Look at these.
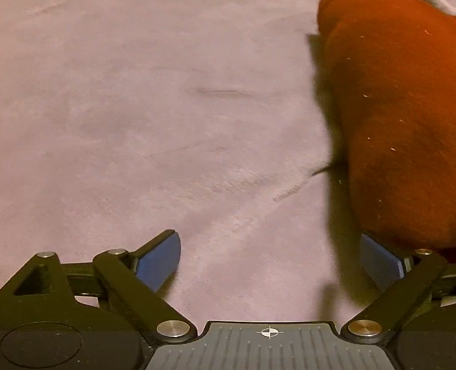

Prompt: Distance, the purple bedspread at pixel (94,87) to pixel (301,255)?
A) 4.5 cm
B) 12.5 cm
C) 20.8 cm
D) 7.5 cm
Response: C)

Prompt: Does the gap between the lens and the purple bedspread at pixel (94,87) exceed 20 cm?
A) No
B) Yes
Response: B)

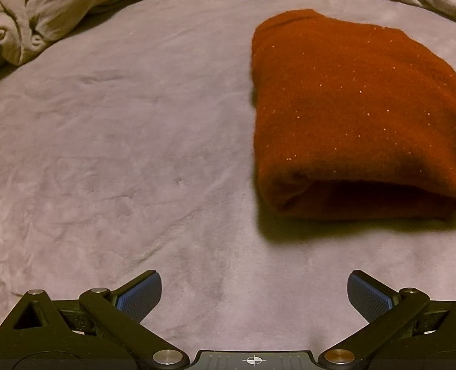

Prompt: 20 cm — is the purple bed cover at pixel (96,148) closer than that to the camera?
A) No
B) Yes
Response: A)

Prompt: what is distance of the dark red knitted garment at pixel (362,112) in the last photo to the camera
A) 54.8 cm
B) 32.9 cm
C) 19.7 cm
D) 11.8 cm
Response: C)

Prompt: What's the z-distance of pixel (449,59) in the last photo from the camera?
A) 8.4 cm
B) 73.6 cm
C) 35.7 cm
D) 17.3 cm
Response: C)

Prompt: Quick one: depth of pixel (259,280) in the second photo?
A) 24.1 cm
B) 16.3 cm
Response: A)

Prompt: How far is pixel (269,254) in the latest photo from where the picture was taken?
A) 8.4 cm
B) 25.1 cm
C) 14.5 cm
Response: B)

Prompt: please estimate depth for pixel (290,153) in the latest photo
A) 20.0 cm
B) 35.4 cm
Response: A)

